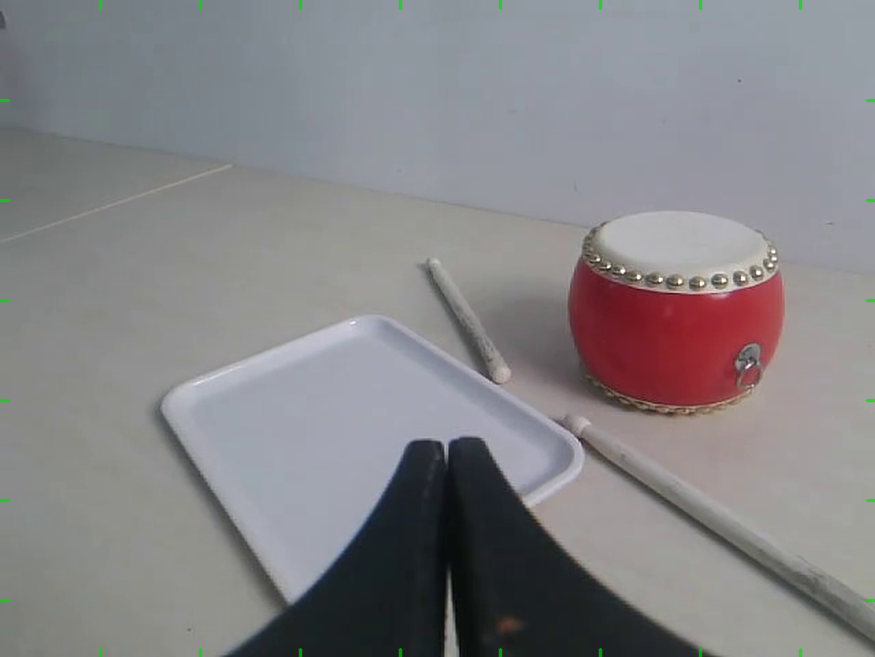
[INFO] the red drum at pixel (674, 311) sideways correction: right: 147 millimetres
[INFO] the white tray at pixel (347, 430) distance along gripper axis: 301 millimetres
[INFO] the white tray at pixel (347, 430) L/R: left
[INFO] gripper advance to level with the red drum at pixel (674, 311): 280 millimetres
